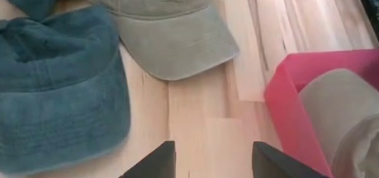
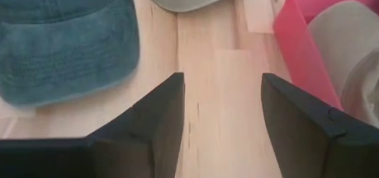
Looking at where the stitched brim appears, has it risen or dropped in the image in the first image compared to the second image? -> Dropped.
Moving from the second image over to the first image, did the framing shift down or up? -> Up.
